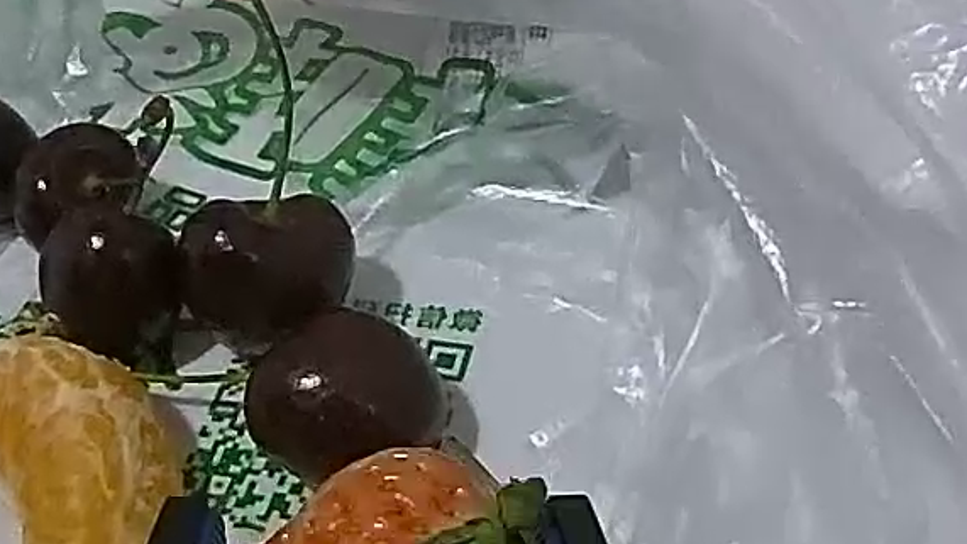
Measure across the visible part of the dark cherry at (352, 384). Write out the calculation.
True size ≈ 2.8 cm
Edge pixels: (246, 421), (427, 360)
Size in pixels = sqrt((427 - 246)^2 + (421 - 360)^2) = 191 px
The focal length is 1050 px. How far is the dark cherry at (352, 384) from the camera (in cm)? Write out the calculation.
Depth = focal length * true size / size in pixels = 1050 * 2.8 / 191 = 15.4 cm
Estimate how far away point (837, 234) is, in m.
0.159
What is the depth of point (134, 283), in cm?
17.1
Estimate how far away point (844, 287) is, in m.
0.153
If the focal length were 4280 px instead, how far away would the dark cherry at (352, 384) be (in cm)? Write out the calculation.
Depth = focal length * true size / size in pixels = 4280 * 2.8 / 191 = 62.7 cm
